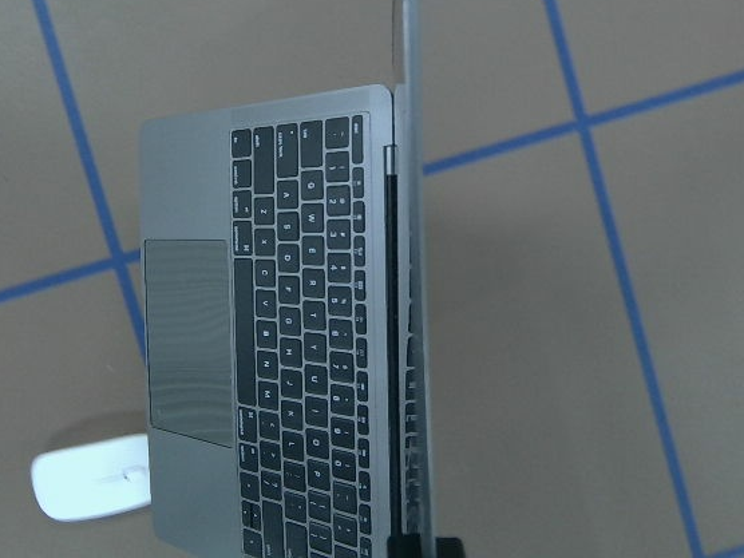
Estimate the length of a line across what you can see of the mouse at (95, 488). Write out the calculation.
Real span ≈ 6.0 cm
Endpoints: (86, 445), (101, 517)
Span in the image = √((101 - 86)² + (517 - 445)²) = 74 px
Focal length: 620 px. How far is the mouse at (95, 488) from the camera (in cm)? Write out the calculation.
Distance from the camera = focal length · real span / span in the image = 620 · 6.0 / 74 = 50.3 cm
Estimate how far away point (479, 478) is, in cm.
51.8
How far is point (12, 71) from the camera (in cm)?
49.8
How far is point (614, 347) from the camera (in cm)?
51.5
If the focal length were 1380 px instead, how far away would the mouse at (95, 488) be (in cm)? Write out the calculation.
Distance from the camera = focal length · real span / span in the image = 1380 · 6.0 / 74 = 111.9 cm
